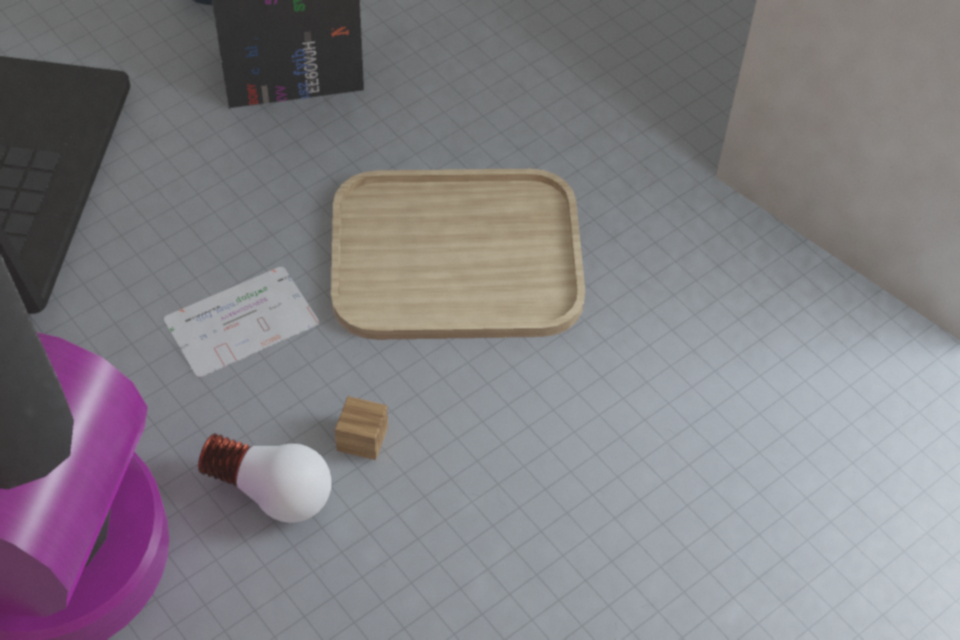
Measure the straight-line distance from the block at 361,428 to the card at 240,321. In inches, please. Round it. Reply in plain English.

The distance from the block at 361,428 to the card at 240,321 is 5 inches.

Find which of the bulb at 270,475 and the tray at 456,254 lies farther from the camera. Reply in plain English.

Of the bulb at 270,475 and the tray at 456,254, the more distant from the viewpoint is the tray.

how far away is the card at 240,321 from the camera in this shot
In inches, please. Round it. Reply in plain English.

The card at 240,321 appears at a camera distance of 39 inches.

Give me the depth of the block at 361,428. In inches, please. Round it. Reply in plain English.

The block at 361,428 is at a depth of 36 inches.

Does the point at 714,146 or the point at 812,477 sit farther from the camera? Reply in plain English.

Out of the point at 714,146 and the point at 812,477, the one further from the camera is the point at 714,146.

